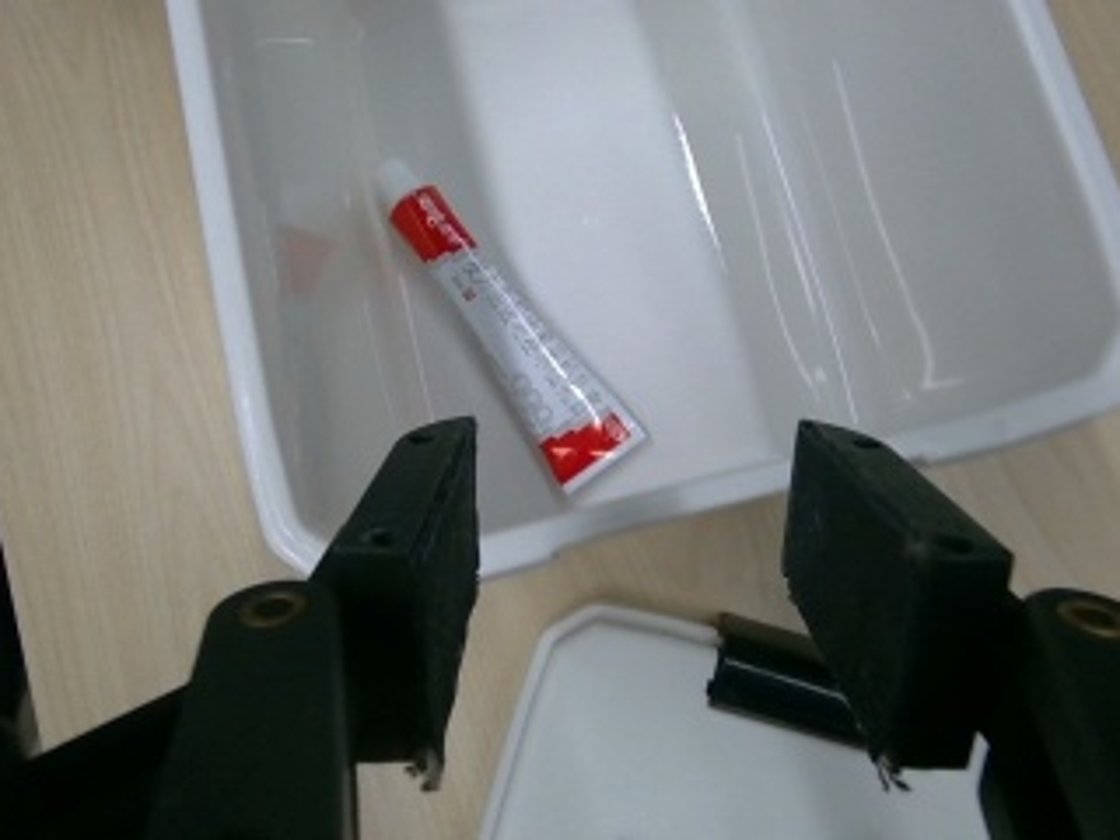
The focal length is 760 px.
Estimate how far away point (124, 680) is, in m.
0.27
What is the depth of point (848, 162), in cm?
27.4
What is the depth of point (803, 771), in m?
0.23
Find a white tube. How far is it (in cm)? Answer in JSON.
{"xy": [509, 327], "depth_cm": 26.5}
